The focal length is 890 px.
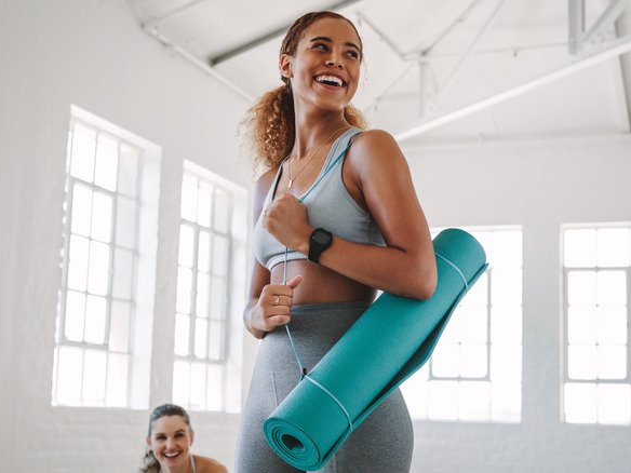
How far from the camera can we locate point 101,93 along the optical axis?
7.02m

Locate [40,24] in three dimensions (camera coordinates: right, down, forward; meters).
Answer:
(-1.95, -1.51, 6.36)

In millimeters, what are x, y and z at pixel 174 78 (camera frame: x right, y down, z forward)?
(-1282, -1439, 8135)

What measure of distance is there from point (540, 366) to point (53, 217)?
6.34 m

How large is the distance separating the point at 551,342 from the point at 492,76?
3214 mm

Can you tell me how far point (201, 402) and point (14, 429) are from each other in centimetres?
307

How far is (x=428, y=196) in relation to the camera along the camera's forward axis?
451 inches

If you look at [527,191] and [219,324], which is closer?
[219,324]

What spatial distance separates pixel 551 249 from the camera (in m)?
10.7

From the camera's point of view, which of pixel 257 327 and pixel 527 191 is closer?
pixel 257 327

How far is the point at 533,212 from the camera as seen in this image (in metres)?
10.9

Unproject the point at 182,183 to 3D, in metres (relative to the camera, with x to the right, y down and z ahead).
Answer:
(-1.23, -0.49, 8.25)

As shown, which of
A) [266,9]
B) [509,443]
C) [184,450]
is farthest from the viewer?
[509,443]

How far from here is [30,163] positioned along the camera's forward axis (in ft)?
20.3

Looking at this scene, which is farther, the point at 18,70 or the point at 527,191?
the point at 527,191

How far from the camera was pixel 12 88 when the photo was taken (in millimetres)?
6063

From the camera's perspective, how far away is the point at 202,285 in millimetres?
8922

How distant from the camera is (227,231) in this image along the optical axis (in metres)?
9.47

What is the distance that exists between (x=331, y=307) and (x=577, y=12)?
6.78m

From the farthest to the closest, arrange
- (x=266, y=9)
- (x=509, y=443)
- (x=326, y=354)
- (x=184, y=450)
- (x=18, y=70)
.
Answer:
1. (x=509, y=443)
2. (x=266, y=9)
3. (x=18, y=70)
4. (x=184, y=450)
5. (x=326, y=354)

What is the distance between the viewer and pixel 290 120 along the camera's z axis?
1818mm

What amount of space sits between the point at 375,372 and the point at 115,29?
6485 millimetres

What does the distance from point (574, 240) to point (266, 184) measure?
967 centimetres
